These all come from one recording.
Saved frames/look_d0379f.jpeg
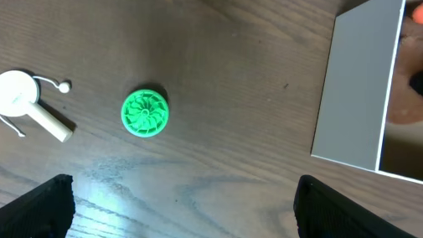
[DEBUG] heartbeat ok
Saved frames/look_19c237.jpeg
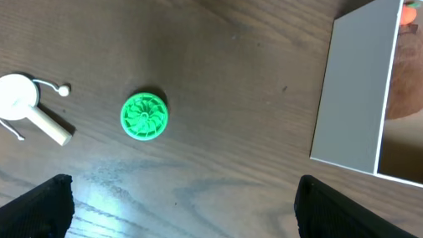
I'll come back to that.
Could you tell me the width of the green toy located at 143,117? Approximately 51mm.
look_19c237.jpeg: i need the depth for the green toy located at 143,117 Approximately 297mm.
